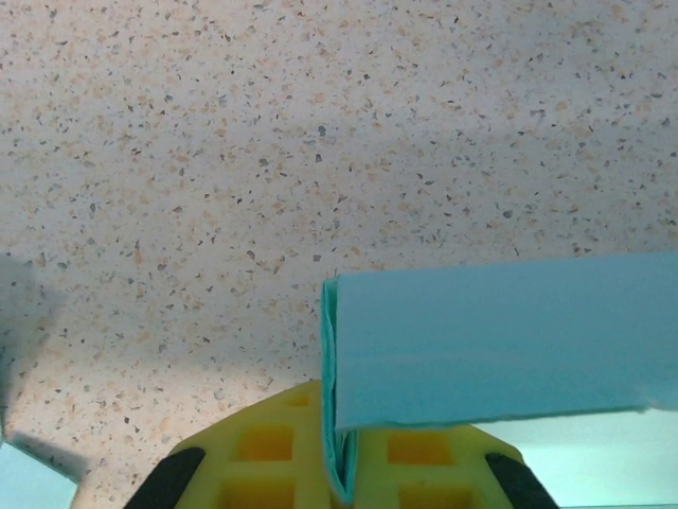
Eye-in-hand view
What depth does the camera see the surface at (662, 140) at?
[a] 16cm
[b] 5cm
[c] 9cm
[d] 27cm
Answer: a
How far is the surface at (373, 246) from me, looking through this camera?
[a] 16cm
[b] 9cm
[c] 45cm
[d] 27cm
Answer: a
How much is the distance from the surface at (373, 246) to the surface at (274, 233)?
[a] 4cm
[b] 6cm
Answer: a
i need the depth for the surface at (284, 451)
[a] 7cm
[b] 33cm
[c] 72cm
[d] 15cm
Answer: a
